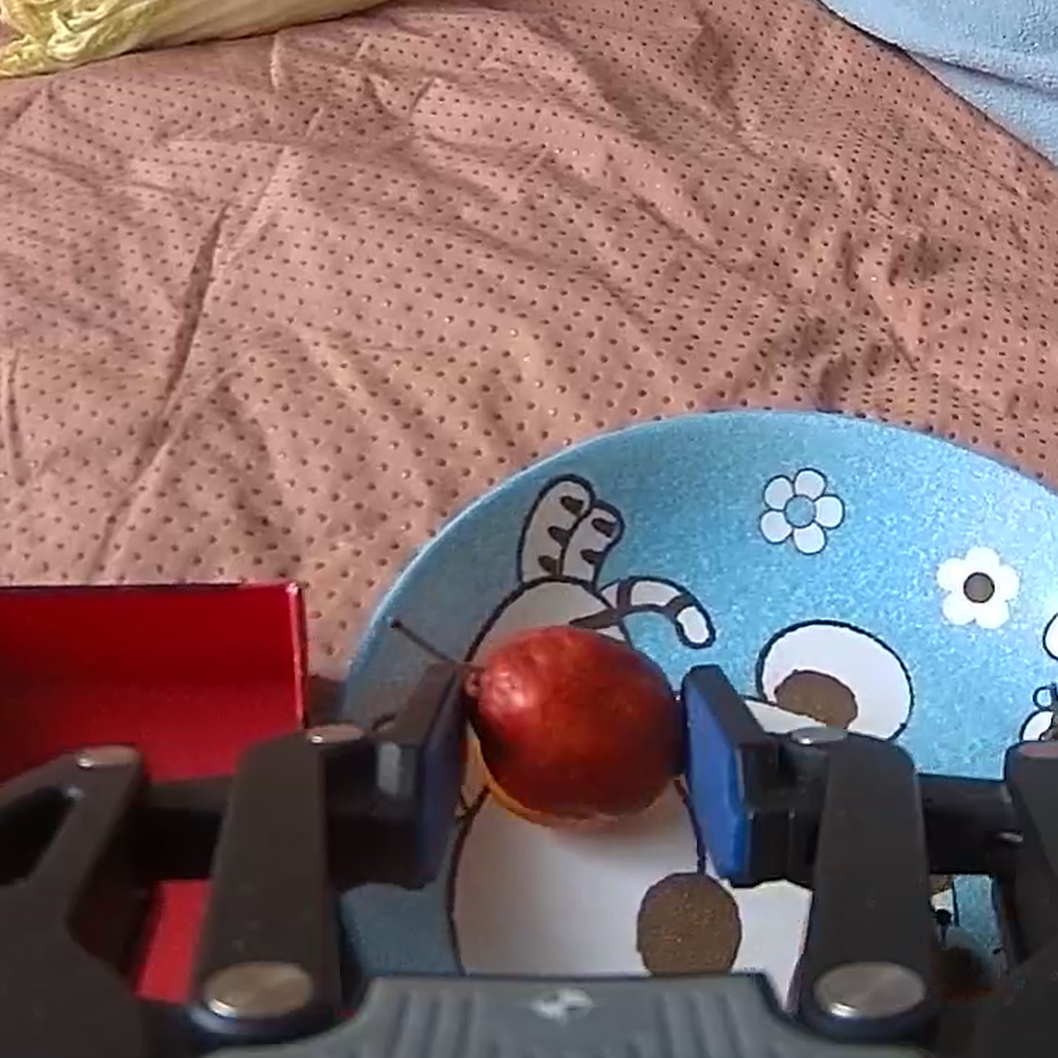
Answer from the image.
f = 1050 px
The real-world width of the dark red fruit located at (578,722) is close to 2.8 cm.
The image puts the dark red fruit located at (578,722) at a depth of 13.6 cm.
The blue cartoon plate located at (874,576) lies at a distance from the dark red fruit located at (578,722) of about 14.9 cm.
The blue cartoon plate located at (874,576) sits 26.2 cm from the camera.
